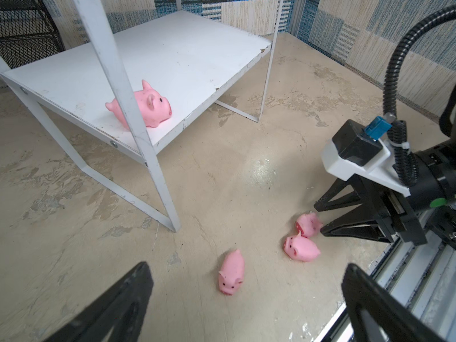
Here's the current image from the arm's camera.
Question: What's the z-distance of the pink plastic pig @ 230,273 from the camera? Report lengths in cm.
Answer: 24.1 cm.

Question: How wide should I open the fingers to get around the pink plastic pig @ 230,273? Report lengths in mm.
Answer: 30 mm.

